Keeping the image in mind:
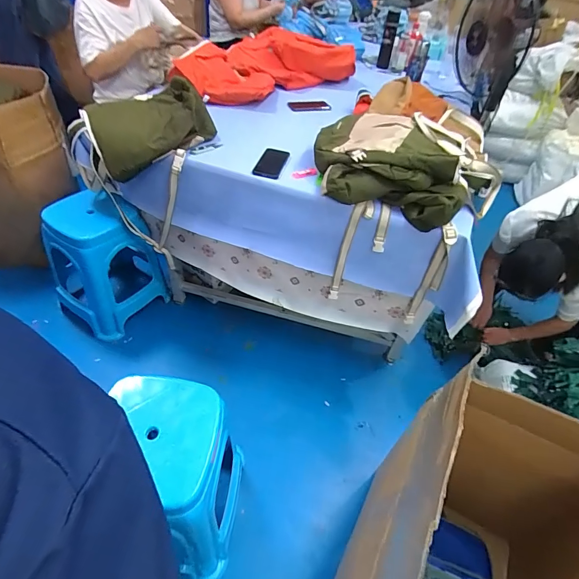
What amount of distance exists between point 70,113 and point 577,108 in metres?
2.838

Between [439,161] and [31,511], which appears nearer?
[31,511]

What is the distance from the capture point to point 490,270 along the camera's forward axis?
54.11 inches

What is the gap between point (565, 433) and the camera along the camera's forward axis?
74.6 cm

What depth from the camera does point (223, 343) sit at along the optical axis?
1464 millimetres

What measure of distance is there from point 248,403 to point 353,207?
80.2 cm

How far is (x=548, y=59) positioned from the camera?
2140mm

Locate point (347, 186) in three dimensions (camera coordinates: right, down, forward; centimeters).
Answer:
(14.1, -25.4, 91.8)

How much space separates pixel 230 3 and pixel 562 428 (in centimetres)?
207.9

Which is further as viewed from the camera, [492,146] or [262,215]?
[492,146]

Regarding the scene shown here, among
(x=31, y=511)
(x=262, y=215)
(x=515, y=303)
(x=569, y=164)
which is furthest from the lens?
(x=569, y=164)

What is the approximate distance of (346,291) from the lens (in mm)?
1173

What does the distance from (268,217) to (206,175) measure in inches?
8.35

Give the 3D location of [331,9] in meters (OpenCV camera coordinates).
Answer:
(0.234, -1.573, 2.043)

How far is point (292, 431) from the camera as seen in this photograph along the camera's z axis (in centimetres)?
129.9

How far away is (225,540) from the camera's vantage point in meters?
0.987

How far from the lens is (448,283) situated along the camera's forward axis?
3.331ft

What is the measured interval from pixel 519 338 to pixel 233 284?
1.034 m

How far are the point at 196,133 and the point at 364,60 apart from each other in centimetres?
116.8

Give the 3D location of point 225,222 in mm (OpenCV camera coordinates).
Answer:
(-195, -205, 1113)

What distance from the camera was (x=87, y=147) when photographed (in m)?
1.085

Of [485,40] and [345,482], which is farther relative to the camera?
[485,40]

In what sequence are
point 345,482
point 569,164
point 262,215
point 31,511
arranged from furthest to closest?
point 569,164 → point 345,482 → point 262,215 → point 31,511
